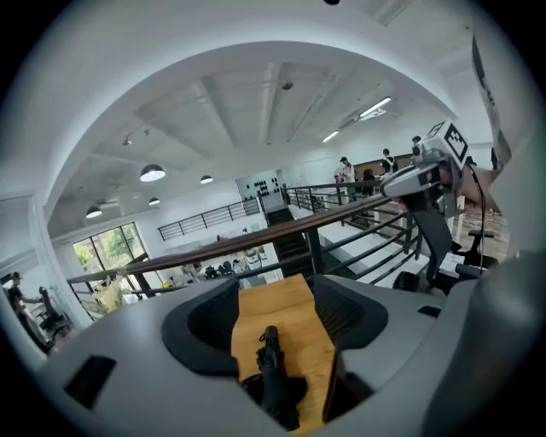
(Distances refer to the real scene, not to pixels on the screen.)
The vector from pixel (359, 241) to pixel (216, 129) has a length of 5.20 m.
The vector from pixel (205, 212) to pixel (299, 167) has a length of 5.76 m.
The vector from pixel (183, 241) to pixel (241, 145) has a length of 6.28 m.
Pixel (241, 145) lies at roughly 5.98 m from the camera.
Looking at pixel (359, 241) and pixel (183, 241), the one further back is pixel (183, 241).
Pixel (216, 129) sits 3.69 m from the camera.
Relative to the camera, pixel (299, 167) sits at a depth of 6.96 m.
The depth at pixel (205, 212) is 6.50 m.
